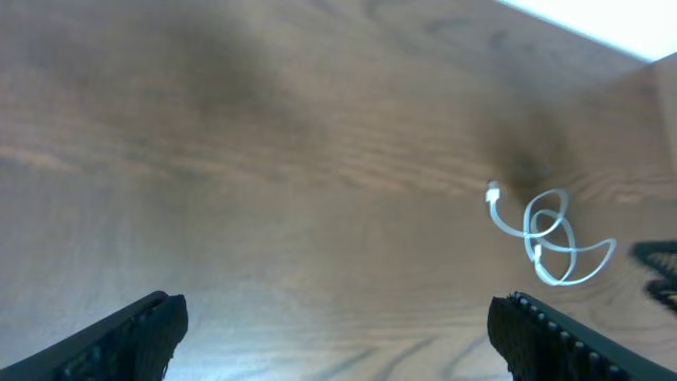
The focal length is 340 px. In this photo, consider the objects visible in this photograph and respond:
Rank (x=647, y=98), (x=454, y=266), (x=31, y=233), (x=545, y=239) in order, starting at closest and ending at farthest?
(x=31, y=233)
(x=454, y=266)
(x=545, y=239)
(x=647, y=98)

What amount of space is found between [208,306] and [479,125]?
434mm

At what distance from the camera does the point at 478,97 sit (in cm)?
52.2

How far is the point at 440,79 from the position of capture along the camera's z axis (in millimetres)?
494

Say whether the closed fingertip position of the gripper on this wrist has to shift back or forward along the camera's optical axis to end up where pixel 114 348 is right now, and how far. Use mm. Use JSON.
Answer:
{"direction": "back", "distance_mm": 29}

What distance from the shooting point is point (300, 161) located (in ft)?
1.238

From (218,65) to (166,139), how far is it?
96 mm

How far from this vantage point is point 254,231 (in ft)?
1.123

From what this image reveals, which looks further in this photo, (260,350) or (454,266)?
(454,266)

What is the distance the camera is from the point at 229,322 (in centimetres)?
31.8

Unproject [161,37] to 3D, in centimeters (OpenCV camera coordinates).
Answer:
(-17.7, -15.1, 33.6)

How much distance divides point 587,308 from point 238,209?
0.567 m

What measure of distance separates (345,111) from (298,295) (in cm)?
21.7

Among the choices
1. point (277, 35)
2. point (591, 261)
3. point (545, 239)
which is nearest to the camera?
point (277, 35)

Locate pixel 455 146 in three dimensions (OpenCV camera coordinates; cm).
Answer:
(16.1, -6.2, 48.3)

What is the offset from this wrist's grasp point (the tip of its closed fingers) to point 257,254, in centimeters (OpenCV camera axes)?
(-8.1, 2.9, 24.4)

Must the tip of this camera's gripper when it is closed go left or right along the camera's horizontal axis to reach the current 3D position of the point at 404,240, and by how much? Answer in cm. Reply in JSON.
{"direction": "right", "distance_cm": 7.8}

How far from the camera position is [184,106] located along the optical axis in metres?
0.334

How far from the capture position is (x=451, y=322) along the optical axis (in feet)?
1.402

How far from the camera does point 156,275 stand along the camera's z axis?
0.299 m

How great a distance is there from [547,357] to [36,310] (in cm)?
34.0

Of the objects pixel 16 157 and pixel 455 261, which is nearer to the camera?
pixel 16 157

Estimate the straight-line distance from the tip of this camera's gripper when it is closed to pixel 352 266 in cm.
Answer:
29.1

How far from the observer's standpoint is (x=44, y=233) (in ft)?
0.887

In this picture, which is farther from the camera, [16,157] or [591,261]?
[591,261]

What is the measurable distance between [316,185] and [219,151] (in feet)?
0.351

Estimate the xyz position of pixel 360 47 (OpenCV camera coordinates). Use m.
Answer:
(0.024, -0.185, 0.441)
